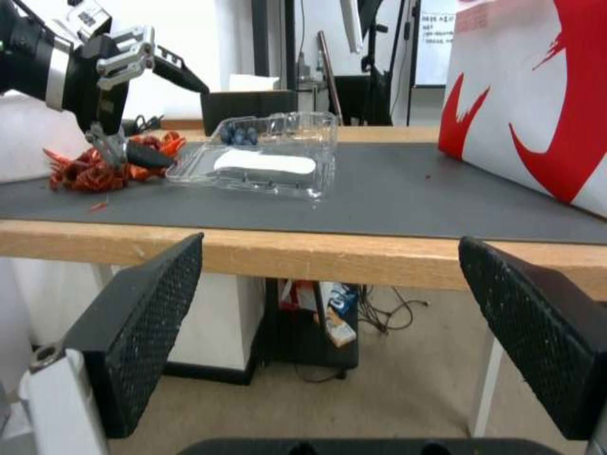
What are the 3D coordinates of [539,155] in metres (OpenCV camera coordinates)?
(0.254, -0.063, 0.330)

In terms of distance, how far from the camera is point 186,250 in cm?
10.4

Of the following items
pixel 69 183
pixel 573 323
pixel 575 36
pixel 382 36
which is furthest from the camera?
pixel 382 36

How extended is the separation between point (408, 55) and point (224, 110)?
2.152 meters

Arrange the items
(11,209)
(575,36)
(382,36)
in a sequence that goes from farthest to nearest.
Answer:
(382,36), (11,209), (575,36)

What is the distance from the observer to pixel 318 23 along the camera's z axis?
8.502ft

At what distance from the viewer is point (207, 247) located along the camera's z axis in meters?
0.267

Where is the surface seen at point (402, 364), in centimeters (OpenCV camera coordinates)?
(40.1, 41.3, 126.6)

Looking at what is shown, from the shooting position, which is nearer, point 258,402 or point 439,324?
point 258,402

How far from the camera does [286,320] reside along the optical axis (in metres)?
1.384

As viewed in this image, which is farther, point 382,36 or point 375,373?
point 382,36

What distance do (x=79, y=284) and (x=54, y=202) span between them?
1061 millimetres

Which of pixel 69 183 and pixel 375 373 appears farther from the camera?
pixel 375 373

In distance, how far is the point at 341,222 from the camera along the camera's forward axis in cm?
29.2

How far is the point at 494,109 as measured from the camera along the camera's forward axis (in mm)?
381

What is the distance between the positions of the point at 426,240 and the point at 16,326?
1663 mm

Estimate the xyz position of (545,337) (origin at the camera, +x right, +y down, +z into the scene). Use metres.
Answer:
(0.061, 0.020, 0.077)

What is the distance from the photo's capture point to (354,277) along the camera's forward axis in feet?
0.823

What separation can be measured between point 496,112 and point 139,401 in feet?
1.430

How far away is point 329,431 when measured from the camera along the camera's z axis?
1.044 m

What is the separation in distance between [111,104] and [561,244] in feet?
1.489

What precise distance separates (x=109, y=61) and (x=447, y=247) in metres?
0.356

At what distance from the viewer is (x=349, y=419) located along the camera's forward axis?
108.2 cm
